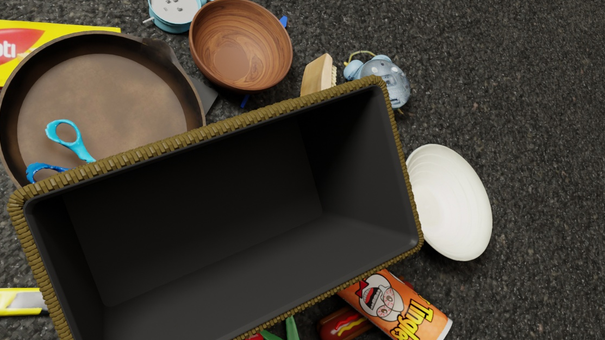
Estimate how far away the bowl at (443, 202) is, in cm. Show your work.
Opposite edges: (438, 144), (467, 261)
True size ≈ 17.9 cm
Apparent size = √((467 − 438)² + (261 − 144)²) = 121 px
Focal length ≈ 500 px
Depth = focal length × true size ÷ apparent size = 500 × 17.9 ÷ 121 = 74.0 cm
